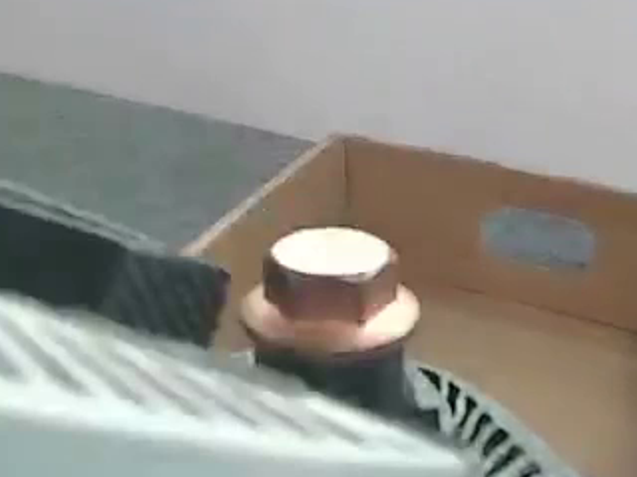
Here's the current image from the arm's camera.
> How far apart, point to point, are the spot at pixel (343, 54) and the spot at pixel (628, 295)?
A. 219 mm
B. 50 mm
C. 134 mm
D. 81 mm
A
> How much larger is the depth of the spot at pixel (70, 18) than that of the spot at pixel (411, 267)?
A. 267 mm
B. 185 mm
C. 129 mm
B
> Is distance camera to the spot at pixel (405, 241) smaller than 200 mm?
A. Yes
B. No
B
> What's the distance from my viewpoint to the spot at pixel (347, 167)?
A. 3298 mm
B. 394 mm
C. 1624 mm
D. 800 mm
B
> Quick check: how far is the spot at pixel (70, 18) from the spot at pixel (106, 80)?
A. 43 mm
B. 68 mm
A
> Work out how far the spot at pixel (628, 295) is from the camera's viewpoint.
A. 785 mm
B. 357 mm
C. 1724 mm
B
> please estimate depth for the spot at pixel (106, 80)
A. 594 mm
B. 1207 mm
A
> How far is the spot at pixel (343, 54) from where the picture was taken?
A. 236 mm
B. 343 mm
C. 499 mm
D. 163 mm
C
